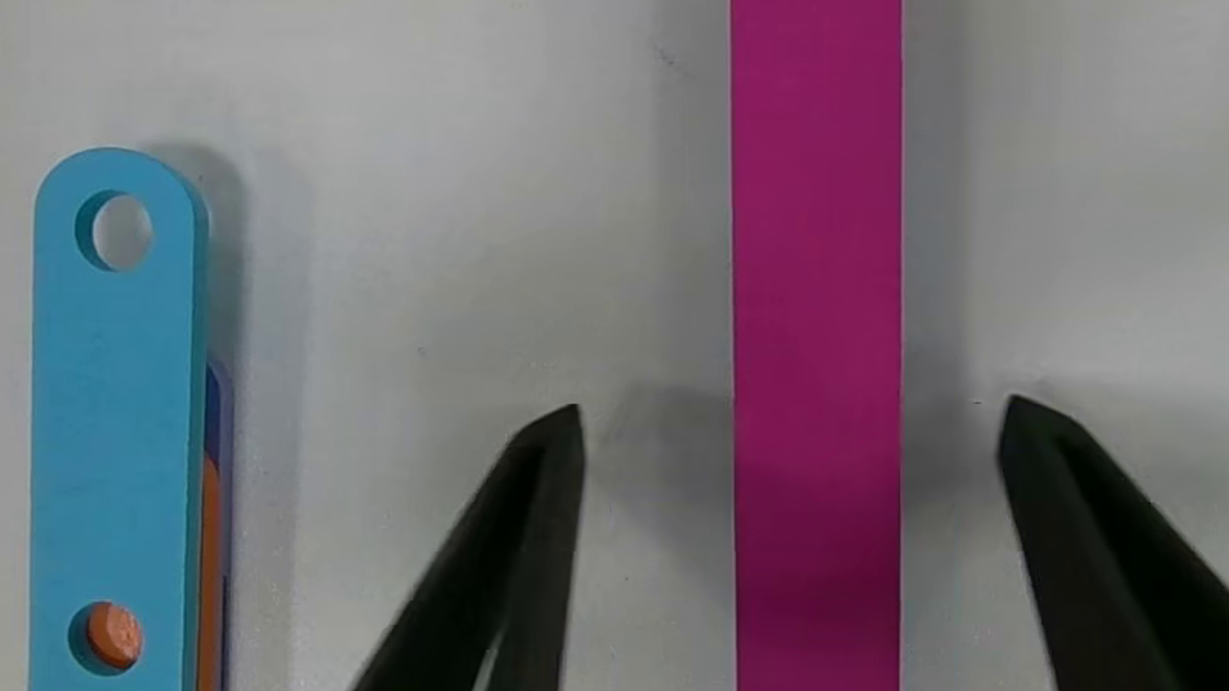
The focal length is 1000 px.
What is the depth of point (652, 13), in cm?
12.7
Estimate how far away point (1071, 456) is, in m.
0.119
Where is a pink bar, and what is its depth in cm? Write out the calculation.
Pixel: (813, 17)
Edges: (735, 431), (901, 431)
Span in pixels = 901 - 735 = 166 px
Physical span: about 2.1 cm
Distance = focal length * physical span / span in pixels = 1000 * 2.1 / 166 = 12.7 cm
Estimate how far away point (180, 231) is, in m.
0.119
